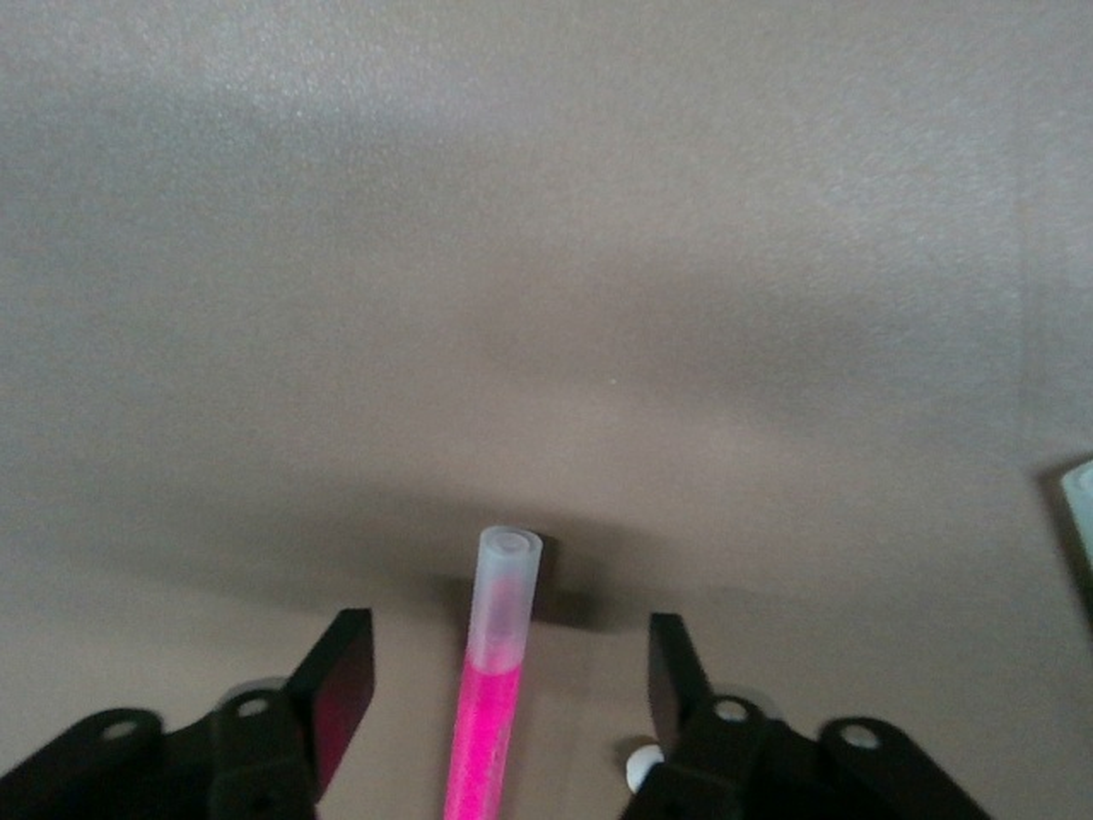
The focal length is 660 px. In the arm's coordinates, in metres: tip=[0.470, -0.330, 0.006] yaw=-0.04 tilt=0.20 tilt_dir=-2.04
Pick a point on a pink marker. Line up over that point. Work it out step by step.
Pink marker: at (509, 550)
Going straight down, the gripper lands at: (512, 655)
Offset right in the image ≈ 0.001 m
Offset up in the image ≈ 0.028 m
Image right, in the arm's axes = (cos(yaw), sin(yaw)) = (cos(-0.04), sin(-0.04)) = (0.999, -0.040)
Image up, in the arm's axes = (-sin(yaw), cos(yaw)) = (0.040, 0.999)
Move = offset right * image right + offset up * image up = 0.001 * (0.999, -0.040) + 0.028 * (0.040, 0.999) = (0.002, 0.028) m
New position = tip + move = (0.470, -0.330) + (0.002, 0.028) = (0.472, -0.302) m
Length of the move = sqrt(0.002^2 + 0.028^2) = 0.028 m
Already lined up (within 0.02 m)? 0.028 >= 0.02, so no
